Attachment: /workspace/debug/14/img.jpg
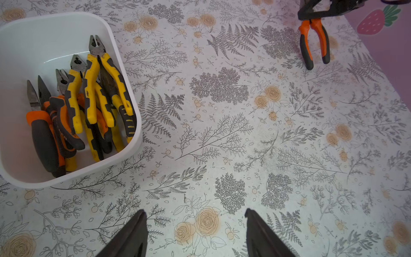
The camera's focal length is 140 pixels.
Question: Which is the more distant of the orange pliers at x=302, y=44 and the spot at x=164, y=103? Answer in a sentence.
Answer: Depth comparison of the orange pliers at x=302, y=44 and the spot at x=164, y=103: the farther is the orange pliers at x=302, y=44.

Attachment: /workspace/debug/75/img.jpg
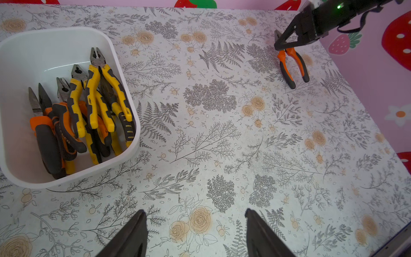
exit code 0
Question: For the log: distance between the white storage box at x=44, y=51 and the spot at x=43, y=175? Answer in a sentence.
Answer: The spot at x=43, y=175 lies at a distance from the white storage box at x=44, y=51 of about 7.9 inches.

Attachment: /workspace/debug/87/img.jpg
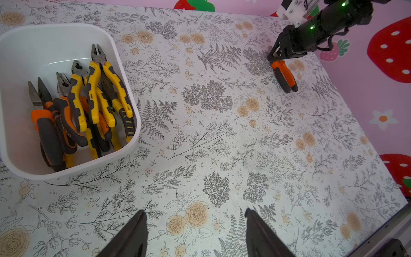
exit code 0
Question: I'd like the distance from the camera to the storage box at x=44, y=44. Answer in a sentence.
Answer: By my estimate, the storage box at x=44, y=44 is 9.8 inches from the camera.

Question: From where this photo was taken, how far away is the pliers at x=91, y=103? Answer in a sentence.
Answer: From the lens, the pliers at x=91, y=103 are about 8.6 inches away.

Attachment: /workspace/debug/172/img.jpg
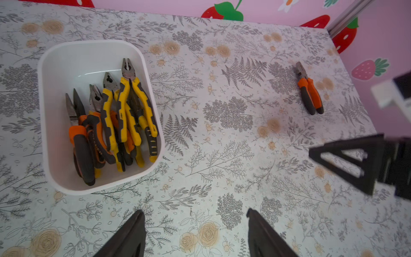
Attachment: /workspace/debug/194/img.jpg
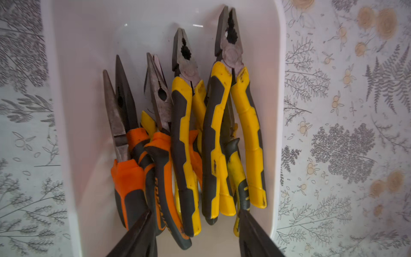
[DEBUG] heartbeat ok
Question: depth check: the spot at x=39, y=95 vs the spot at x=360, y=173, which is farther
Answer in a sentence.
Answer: In terms of distance to the camera, between the spot at x=39, y=95 and the spot at x=360, y=173 the larger belongs to the spot at x=360, y=173.

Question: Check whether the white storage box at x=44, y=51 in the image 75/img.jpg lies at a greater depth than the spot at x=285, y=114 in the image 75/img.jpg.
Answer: no

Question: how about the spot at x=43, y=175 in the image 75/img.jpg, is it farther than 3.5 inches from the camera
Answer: yes

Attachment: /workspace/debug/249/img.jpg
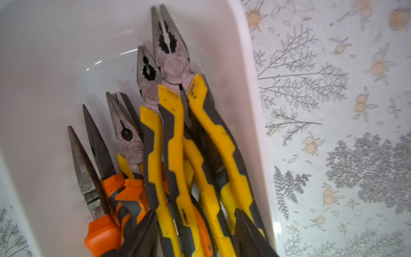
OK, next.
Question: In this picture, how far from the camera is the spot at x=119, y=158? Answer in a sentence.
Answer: The z-distance from the camera to the spot at x=119, y=158 is 5.0 inches.

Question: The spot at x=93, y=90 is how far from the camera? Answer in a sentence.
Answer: Seen from the camera, the spot at x=93, y=90 lies at a depth of 5.3 inches.

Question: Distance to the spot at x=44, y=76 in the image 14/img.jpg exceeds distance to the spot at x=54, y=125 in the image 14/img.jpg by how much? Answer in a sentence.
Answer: Depth-wise, the spot at x=44, y=76 in the image 14/img.jpg exceeds the spot at x=54, y=125 in the image 14/img.jpg by 2.0 inches.

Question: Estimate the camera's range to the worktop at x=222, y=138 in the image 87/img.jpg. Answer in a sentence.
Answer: The estimated depth of the worktop at x=222, y=138 in the image 87/img.jpg from the camera is 12.8 inches.

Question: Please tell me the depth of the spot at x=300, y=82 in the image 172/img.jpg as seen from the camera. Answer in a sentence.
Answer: The spot at x=300, y=82 in the image 172/img.jpg sits 16.5 inches from the camera.

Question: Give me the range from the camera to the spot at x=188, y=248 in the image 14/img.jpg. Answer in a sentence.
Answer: In camera coordinates, the spot at x=188, y=248 in the image 14/img.jpg has a depth of 8.6 inches.

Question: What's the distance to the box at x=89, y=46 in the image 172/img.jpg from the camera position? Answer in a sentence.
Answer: The depth of the box at x=89, y=46 in the image 172/img.jpg is 10.2 inches.

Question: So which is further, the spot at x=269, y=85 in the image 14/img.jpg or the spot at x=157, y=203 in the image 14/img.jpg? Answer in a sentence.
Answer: Between the spot at x=269, y=85 in the image 14/img.jpg and the spot at x=157, y=203 in the image 14/img.jpg, the one lying at greater depth is the spot at x=269, y=85 in the image 14/img.jpg.

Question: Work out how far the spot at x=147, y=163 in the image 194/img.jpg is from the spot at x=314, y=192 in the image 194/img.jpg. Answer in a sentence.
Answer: From the spot at x=147, y=163 in the image 194/img.jpg to the spot at x=314, y=192 in the image 194/img.jpg it is 9.7 inches.

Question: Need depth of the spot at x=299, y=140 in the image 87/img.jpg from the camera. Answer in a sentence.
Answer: The spot at x=299, y=140 in the image 87/img.jpg appears at a camera distance of 14.7 inches.

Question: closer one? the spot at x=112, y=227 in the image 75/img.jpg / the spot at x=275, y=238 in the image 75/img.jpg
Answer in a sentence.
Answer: Of the spot at x=112, y=227 in the image 75/img.jpg and the spot at x=275, y=238 in the image 75/img.jpg, the camera is closer to the spot at x=275, y=238 in the image 75/img.jpg.

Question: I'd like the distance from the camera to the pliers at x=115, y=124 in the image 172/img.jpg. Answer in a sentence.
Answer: The estimated depth of the pliers at x=115, y=124 in the image 172/img.jpg from the camera is 9.8 inches.

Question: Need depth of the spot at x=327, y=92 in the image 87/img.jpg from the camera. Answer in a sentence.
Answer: The depth of the spot at x=327, y=92 in the image 87/img.jpg is 18.6 inches.

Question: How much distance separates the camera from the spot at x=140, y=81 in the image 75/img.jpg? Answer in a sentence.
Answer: The range from the camera to the spot at x=140, y=81 in the image 75/img.jpg is 12.5 inches.

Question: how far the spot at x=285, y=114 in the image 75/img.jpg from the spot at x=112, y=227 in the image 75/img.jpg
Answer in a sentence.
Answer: The spot at x=285, y=114 in the image 75/img.jpg and the spot at x=112, y=227 in the image 75/img.jpg are 16.6 inches apart.

